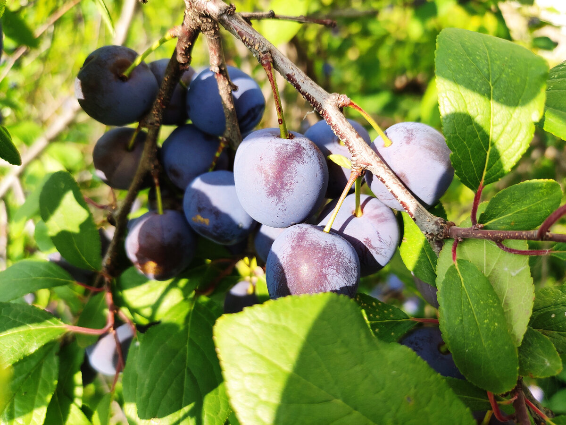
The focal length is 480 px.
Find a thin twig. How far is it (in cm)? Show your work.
Pixel: (288, 18)
Edges: (239, 13), (336, 22)
Size in the image = sqrt((336 - 239)^2 + (22 - 13)^2) = 97 px
True size: about 3.6 cm
Distance = focal length * true size / size in the image = 480 * 3.6 / 97 = 17.8 cm
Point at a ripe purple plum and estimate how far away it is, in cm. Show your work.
Pixel: (280, 178)
Edges: (248, 136), (309, 216)
Size in the image = sqrt((309 - 248)^2 + (216 - 136)^2) = 101 px
True size: about 3.3 cm
Distance = focal length * true size / size in the image = 480 * 3.3 / 101 = 15.7 cm
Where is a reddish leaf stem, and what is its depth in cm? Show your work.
Pixel: (523, 250)
Edges: (495, 243), (551, 251)
Size in the image = sqrt((551 - 495)^2 + (251 - 243)^2) = 57 px
True size: about 1.6 cm
Distance = focal length * true size / size in the image = 480 * 1.6 / 57 = 13.5 cm
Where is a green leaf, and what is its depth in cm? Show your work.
Pixel: (487, 102)
Edges: (484, 34), (490, 182)
Size in the image = sqrt((490 - 484)^2 + (182 - 34)^2) = 148 px
True size: about 4.6 cm
Distance = focal length * true size / size in the image = 480 * 4.6 / 148 = 14.9 cm
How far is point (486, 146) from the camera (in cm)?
15.1
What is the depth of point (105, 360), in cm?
22.7
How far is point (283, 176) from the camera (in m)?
0.154
